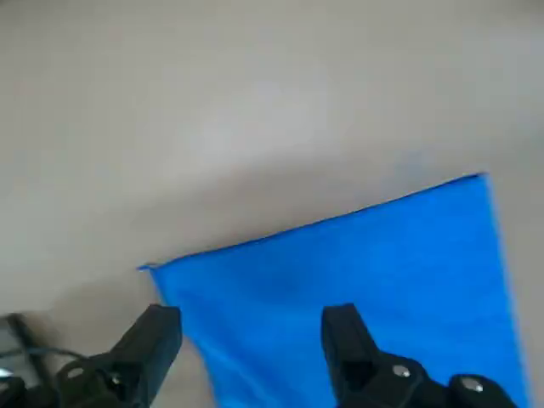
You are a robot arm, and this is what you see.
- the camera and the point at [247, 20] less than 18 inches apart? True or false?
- True.
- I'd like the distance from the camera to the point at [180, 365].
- 14.9 inches.
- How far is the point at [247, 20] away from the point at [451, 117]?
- 9.4 inches.
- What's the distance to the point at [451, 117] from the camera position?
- 13.9 inches.
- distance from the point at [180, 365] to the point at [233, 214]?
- 7.4 inches.
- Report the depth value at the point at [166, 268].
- 14.0 inches.
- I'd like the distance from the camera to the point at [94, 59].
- 12.9 inches.
